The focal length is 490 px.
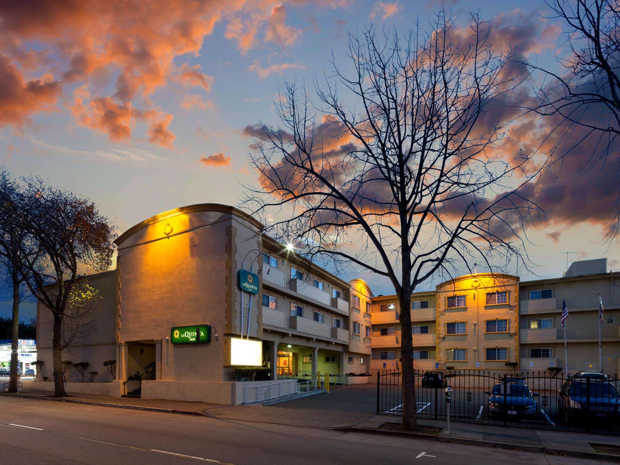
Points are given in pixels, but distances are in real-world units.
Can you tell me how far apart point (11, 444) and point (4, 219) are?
70.7 ft

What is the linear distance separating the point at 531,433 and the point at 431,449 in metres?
4.63

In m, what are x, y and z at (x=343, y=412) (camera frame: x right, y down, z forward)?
(1.37, 7.44, 20.26)

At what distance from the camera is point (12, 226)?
29.9 meters

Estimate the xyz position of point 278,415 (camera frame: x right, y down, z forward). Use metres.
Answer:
(-1.29, 7.41, 19.93)

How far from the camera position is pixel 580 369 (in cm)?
4336

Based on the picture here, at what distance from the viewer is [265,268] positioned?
3113 centimetres

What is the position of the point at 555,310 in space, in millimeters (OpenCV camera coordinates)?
(22565, 7186, 44727)

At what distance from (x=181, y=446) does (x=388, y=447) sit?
5499 mm

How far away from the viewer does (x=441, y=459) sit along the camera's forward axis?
39.1 ft

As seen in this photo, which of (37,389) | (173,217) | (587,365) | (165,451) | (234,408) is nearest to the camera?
(165,451)

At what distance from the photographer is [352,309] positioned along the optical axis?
162 feet

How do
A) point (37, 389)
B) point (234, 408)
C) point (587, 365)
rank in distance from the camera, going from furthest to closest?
point (587, 365) > point (37, 389) > point (234, 408)

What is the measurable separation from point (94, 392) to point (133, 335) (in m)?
4.69

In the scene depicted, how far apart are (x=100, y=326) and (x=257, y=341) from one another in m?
12.2

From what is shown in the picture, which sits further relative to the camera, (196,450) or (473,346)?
(473,346)

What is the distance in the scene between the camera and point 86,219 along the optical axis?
32579 mm

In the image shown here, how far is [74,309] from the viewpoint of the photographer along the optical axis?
35.2 m

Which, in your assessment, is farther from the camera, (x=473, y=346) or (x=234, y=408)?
(x=473, y=346)

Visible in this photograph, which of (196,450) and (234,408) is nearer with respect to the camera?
(196,450)

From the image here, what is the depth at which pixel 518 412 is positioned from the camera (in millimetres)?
18673

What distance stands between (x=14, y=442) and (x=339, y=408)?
14.0 m

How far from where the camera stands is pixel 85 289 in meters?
34.9
